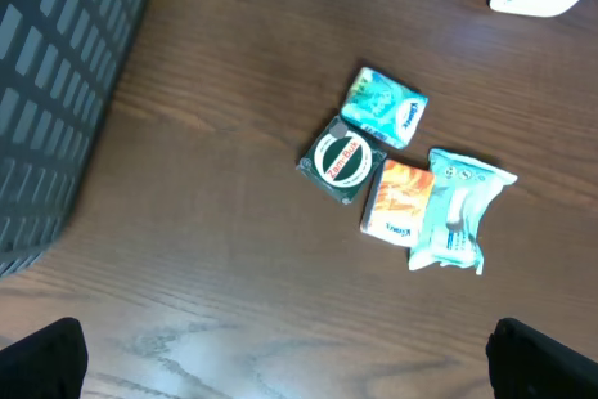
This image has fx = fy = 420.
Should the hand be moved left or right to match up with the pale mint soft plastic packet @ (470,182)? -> right
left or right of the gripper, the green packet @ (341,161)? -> right
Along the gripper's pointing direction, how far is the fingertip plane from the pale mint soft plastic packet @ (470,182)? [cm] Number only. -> 29.4
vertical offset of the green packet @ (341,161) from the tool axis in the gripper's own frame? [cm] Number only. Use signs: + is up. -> -7.5
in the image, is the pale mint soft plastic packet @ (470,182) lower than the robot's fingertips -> no
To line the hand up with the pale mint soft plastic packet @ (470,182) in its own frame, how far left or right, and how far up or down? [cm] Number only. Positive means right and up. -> [17.9, -9.2]
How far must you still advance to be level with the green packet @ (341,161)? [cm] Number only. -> 30.5
